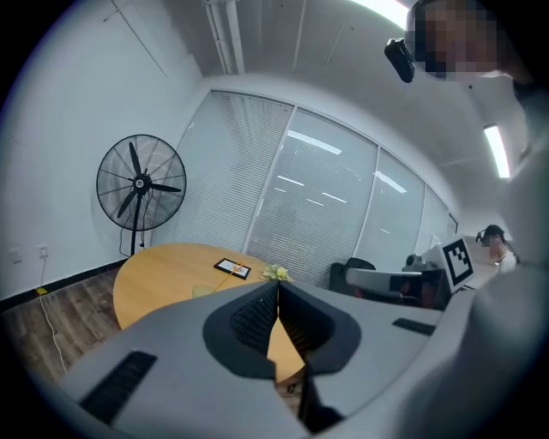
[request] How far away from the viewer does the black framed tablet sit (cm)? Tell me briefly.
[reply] Roughly 74.4 cm.
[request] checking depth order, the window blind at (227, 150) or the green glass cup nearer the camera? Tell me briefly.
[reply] It's the green glass cup.
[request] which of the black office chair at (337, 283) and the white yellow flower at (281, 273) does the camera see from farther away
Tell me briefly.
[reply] The more distant is the black office chair.
